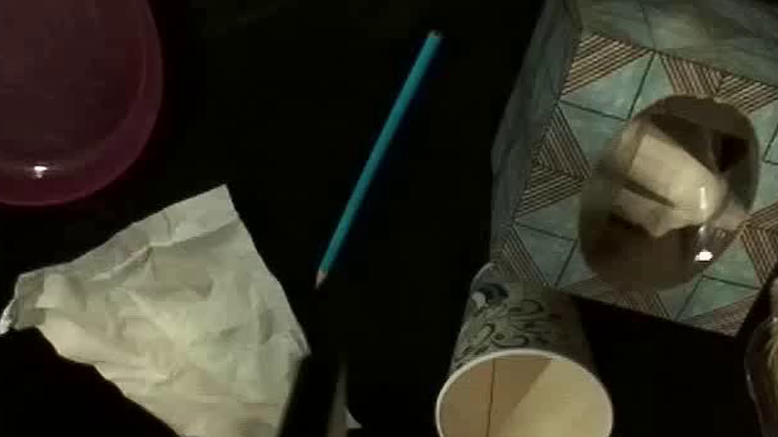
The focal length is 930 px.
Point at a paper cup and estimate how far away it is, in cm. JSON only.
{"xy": [522, 412], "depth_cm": 52.6}
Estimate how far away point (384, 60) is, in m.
0.49
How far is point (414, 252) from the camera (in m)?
0.55
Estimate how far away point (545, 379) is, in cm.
51.9
